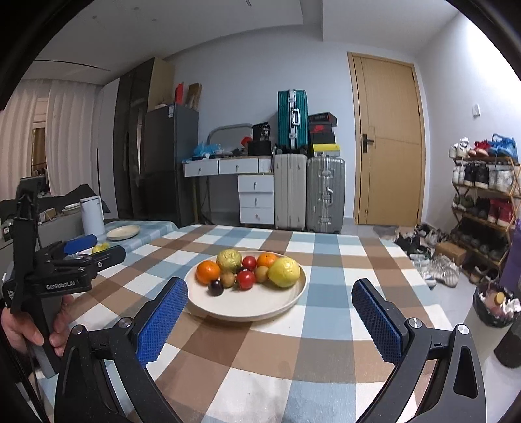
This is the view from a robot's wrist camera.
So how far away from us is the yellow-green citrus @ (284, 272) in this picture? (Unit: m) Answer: About 0.359 metres
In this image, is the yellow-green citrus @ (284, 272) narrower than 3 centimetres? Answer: Nope
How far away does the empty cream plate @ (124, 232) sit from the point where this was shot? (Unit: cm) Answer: About 97.3 centimetres
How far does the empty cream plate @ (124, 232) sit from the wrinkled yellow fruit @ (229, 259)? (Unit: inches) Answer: About 38.3 inches
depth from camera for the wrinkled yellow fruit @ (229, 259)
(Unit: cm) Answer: About 40.8 centimetres
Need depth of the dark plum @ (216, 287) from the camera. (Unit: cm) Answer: About 34.7 centimetres
